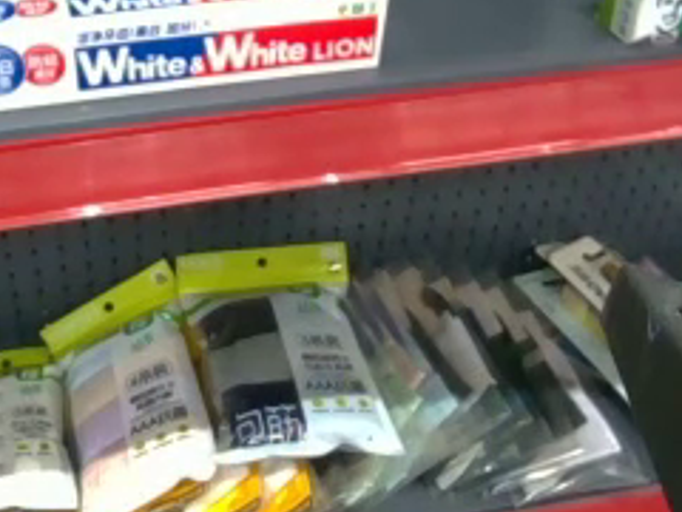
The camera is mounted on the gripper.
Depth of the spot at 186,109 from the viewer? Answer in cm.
44.0 cm
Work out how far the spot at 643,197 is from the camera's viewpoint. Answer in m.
1.015 m
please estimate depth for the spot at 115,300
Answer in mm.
817 mm
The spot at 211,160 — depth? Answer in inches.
17.5 in
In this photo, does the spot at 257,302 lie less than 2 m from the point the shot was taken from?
Yes
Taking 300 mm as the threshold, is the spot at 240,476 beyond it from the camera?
Yes
